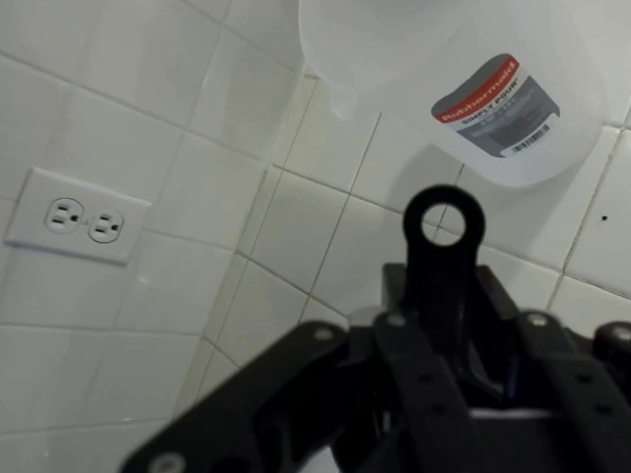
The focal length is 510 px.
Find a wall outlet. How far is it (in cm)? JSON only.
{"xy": [78, 219], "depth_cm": 47.2}
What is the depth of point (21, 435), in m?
0.498
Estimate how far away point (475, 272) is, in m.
0.161
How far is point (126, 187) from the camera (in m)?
0.497
